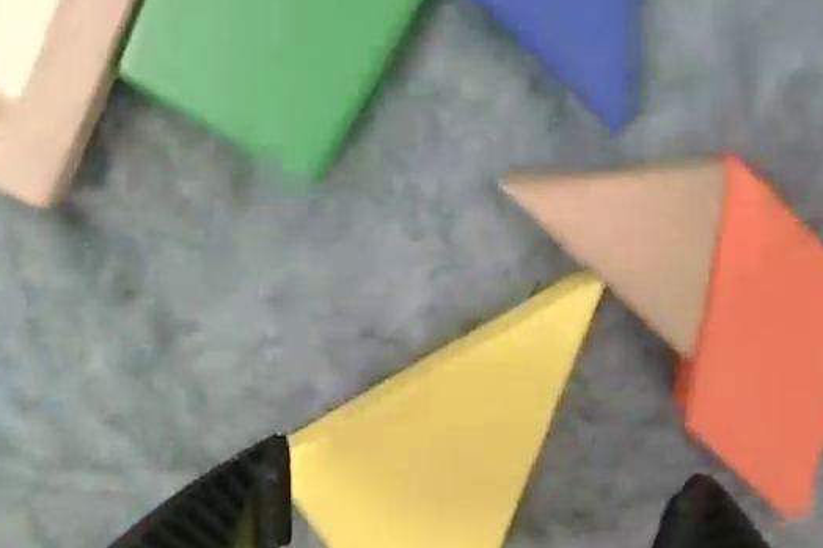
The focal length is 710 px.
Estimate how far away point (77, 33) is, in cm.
10.7
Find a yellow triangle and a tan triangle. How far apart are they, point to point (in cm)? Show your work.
Yellow triangle: pixel (412, 473), depth ≈ 14.0 cm
Tan triangle: pixel (641, 228), depth ≈ 12.2 cm
Gap across the image ≈ 5.8 cm
Depth gap = 14.0 - 12.2 = 1.8 cm
Total distance = √(gap across the image² + depth gap²) = √(5.8² + 1.8²) = 6.1 cm
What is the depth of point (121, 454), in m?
0.146
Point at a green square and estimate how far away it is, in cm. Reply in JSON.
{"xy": [272, 55], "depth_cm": 10.9}
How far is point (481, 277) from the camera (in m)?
0.132
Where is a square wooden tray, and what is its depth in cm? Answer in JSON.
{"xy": [21, 143], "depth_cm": 11.3}
